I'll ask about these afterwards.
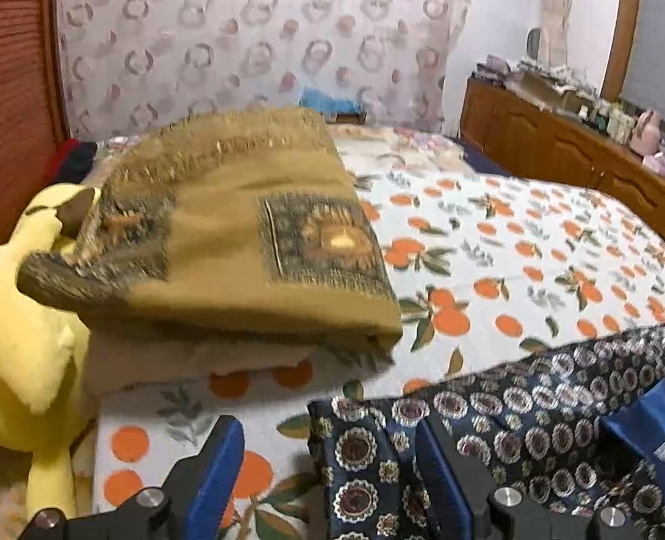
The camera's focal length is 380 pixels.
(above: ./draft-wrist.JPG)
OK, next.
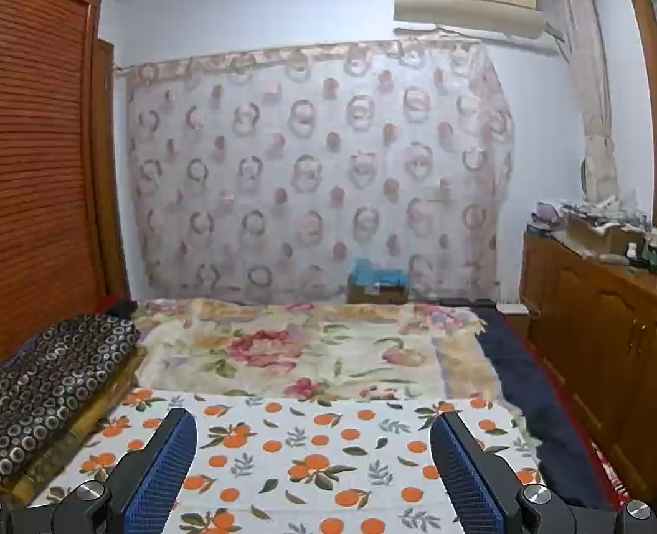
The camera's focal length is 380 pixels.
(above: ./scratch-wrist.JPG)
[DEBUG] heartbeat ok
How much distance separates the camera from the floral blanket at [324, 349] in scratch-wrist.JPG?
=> Its depth is about 1.226 m.
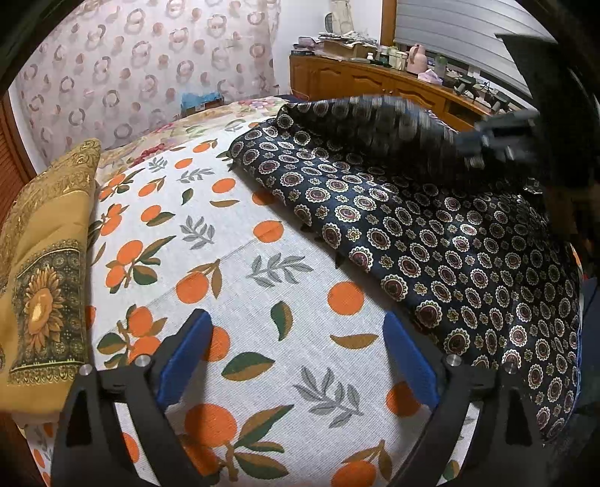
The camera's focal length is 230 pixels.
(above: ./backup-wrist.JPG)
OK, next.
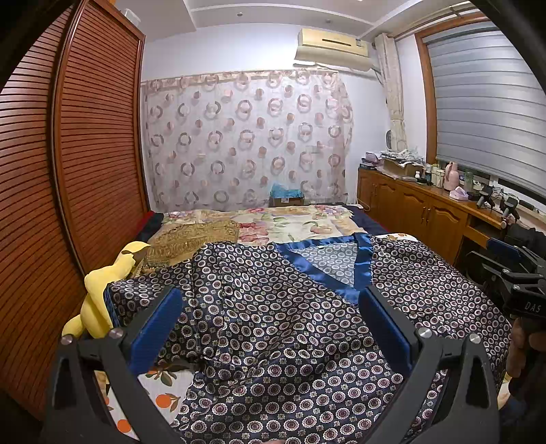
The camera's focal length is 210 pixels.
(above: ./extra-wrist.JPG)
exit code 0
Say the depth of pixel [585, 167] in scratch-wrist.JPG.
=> About 1.844 m.
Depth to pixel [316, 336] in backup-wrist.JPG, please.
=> Pixel [316, 336] in backup-wrist.JPG sits about 0.112 m away.
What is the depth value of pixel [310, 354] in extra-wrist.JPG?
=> Pixel [310, 354] in extra-wrist.JPG sits about 0.222 m away.
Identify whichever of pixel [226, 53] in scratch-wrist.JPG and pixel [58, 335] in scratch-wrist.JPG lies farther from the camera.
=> Pixel [226, 53] in scratch-wrist.JPG is further away.
